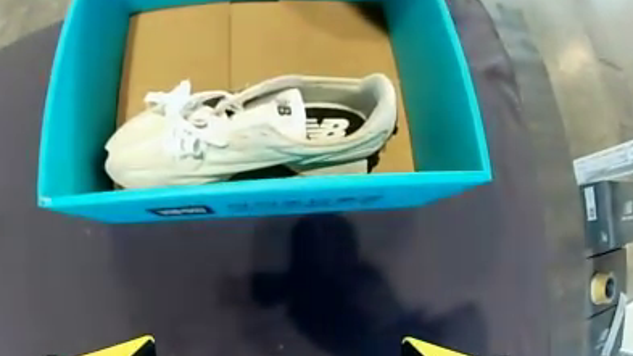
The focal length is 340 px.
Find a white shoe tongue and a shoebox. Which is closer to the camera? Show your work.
White shoe tongue: at (284, 110), depth ≈ 27.6 cm
Shoebox: at (223, 8), depth ≈ 38.4 cm
Depths: 27.6 < 38.4
Answer: white shoe tongue
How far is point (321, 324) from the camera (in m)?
0.359
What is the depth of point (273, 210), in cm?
33.5
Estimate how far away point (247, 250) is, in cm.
36.3
